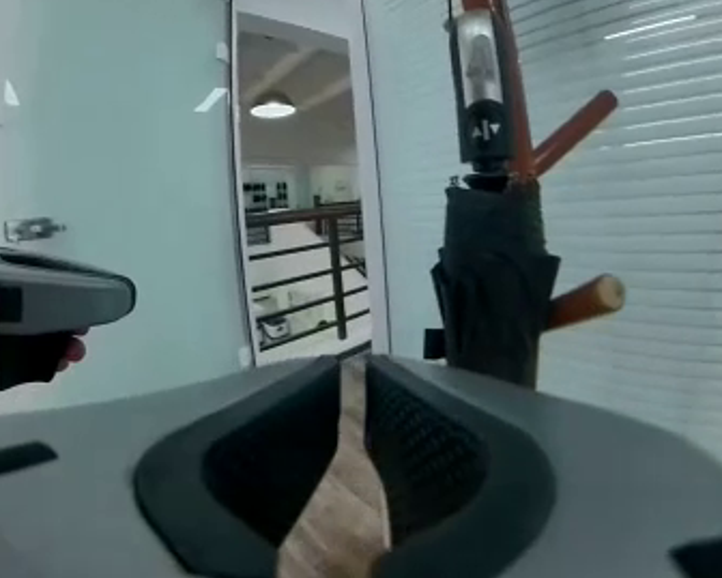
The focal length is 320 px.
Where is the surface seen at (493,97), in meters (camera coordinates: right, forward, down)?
(0.072, 0.144, -0.097)

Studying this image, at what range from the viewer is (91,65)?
74.7cm

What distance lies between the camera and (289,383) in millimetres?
92

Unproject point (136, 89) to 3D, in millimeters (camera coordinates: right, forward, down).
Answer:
(-842, 883, -692)

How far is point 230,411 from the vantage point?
0.235ft

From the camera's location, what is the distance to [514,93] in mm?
153

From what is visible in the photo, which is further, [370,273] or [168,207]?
[168,207]

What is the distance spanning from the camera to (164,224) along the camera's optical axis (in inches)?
42.50

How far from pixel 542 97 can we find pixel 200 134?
1223mm

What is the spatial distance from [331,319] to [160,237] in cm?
135.6

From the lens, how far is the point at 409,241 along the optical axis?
0.60m

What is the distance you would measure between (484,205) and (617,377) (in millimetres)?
386

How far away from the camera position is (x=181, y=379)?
1.23m

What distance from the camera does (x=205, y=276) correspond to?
4.051 ft

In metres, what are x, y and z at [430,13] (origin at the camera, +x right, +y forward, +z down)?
(0.127, 0.411, -0.451)

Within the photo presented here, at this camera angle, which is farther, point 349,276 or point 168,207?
point 349,276

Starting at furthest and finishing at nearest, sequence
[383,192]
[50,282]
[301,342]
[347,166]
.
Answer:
[347,166]
[301,342]
[383,192]
[50,282]

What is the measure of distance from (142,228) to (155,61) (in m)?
0.66

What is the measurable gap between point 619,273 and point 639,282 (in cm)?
2.6

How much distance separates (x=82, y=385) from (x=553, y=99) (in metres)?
1.52

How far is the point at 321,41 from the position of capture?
5.586ft

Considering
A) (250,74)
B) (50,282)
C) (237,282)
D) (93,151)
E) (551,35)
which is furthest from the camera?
(250,74)
